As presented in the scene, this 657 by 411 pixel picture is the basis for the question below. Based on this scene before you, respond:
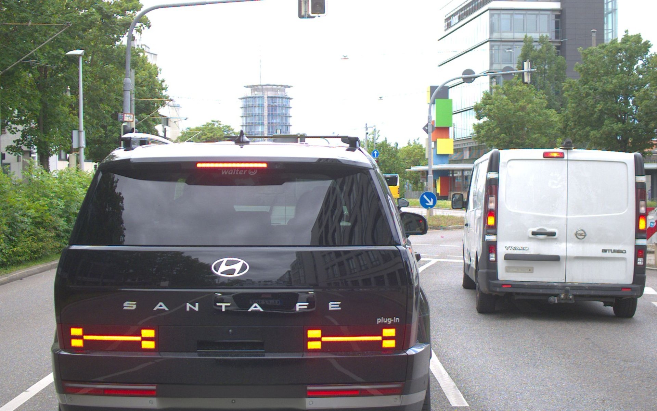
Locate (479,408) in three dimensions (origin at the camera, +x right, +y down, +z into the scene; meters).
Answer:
(1.05, 1.40, 8.02)

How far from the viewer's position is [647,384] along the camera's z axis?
9138 mm

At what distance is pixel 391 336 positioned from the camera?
5.31 metres

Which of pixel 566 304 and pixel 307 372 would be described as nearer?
pixel 307 372

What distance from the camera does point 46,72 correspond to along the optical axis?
43.7m

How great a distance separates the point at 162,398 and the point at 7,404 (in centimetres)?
338

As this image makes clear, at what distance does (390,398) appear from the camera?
204 inches

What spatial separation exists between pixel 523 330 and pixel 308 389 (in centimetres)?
752

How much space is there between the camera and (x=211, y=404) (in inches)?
204

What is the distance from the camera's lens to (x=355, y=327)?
5161mm

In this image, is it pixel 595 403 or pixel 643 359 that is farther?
pixel 643 359

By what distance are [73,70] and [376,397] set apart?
46695 millimetres

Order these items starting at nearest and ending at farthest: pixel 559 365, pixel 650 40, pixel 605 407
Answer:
1. pixel 605 407
2. pixel 559 365
3. pixel 650 40

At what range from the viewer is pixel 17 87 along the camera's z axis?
48170 millimetres

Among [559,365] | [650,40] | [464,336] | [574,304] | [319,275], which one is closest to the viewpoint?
[319,275]

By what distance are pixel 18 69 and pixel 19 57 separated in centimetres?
259

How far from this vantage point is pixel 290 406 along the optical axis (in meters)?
5.21

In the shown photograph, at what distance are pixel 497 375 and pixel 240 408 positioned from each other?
460 cm

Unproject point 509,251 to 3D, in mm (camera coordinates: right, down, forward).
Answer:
(2030, 552, 13010)

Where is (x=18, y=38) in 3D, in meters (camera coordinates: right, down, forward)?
(-12.25, -6.44, 46.70)

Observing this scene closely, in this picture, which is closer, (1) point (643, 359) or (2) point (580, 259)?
(1) point (643, 359)

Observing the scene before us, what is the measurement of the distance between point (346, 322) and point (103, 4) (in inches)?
1831

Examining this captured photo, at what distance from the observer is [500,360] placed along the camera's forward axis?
10450 millimetres
